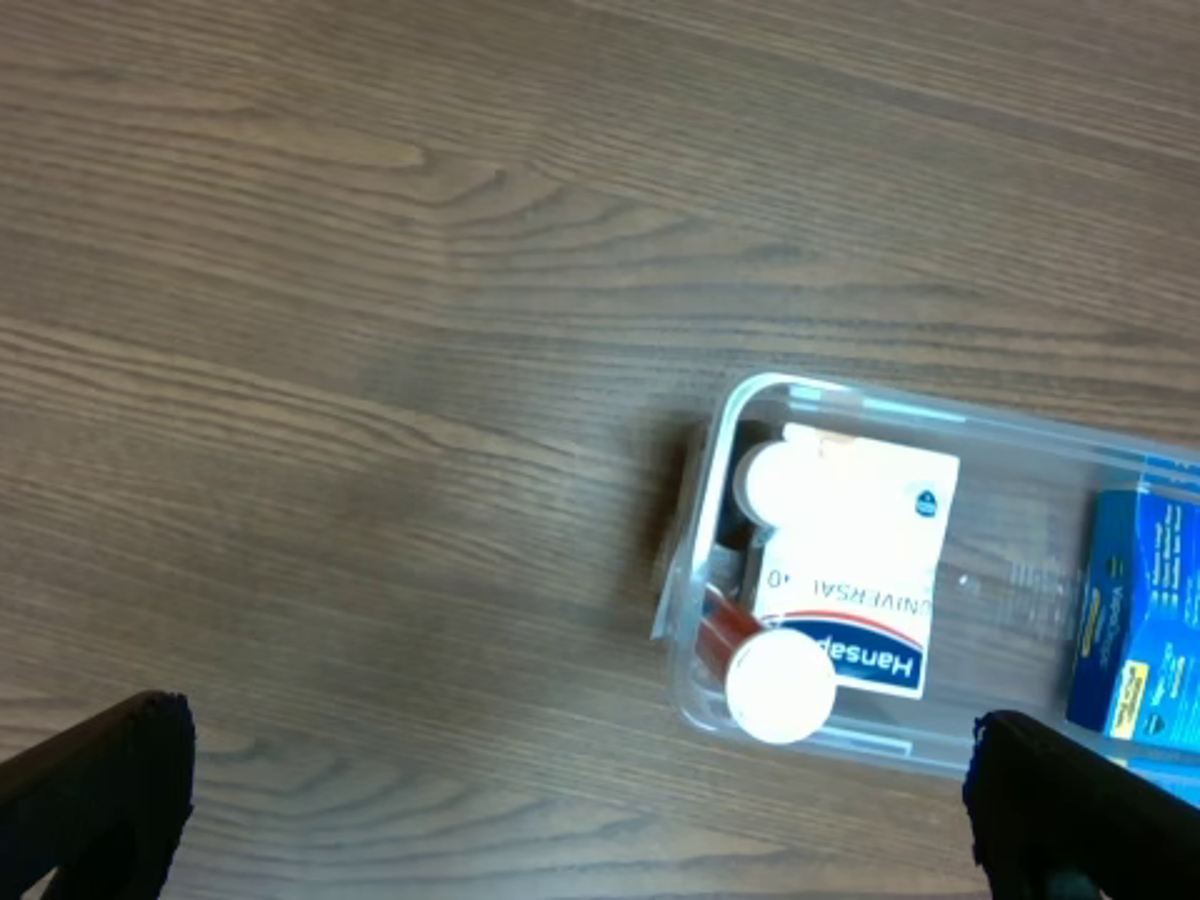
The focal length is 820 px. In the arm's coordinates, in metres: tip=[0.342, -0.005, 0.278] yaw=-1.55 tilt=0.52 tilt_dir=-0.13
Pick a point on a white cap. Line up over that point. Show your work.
White cap: pixel (783, 673)
Going straight down, the gripper lands at: (521, 558)
Gap right in the picture ≈ 0.077 m
Gap up in the picture ≈ -0.024 m
Picture right, in the arm's axes = (cos(yaw), sin(yaw)) = (cos(-1.55), sin(-1.55)) = (0.021, -1.000)
Picture up, in the arm's axes = (-sin(yaw), cos(yaw)) = (1.000, 0.021)
Move = gap right * picture right + gap up * picture up = 0.077 * (0.021, -1.000) + (-0.024) * (1.000, 0.021) = (-0.022, -0.078) m
Target = tip + move = (0.342, -0.005) + (-0.022, -0.078) = (0.320, -0.083) m
Distance to move = sqrt((-0.022)^2 + (-0.078)^2) = 0.081 m
Lined up to begin with (within 0.02 m)? 0.081 >= 0.02, so no
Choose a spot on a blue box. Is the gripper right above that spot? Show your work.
Blue box: pixel (1188, 576)
Going straight down, the gripper lands at: (521, 558)
Gap right in the picture ≈ 0.300 m
Gap up in the picture ≈ -0.003 m
Picture right, in the arm's axes = (cos(yaw), sin(yaw)) = (cos(-1.55), sin(-1.55)) = (0.021, -1.000)
Picture up, in the arm's axes = (-sin(yaw), cos(yaw)) = (1.000, 0.021)
Move = gap right * picture right + gap up * picture up = 0.300 * (0.021, -1.000) + (-0.003) * (1.000, 0.021) = (0.003, -0.300) m
Target = tip + move = (0.342, -0.005) + (0.003, -0.300) = (0.345, -0.305) m
Distance to move = sqrt(0.003^2 + (-0.300)^2) = 0.300 m
Lined up (within 0.02 m)? 0.300 >= 0.02, so no
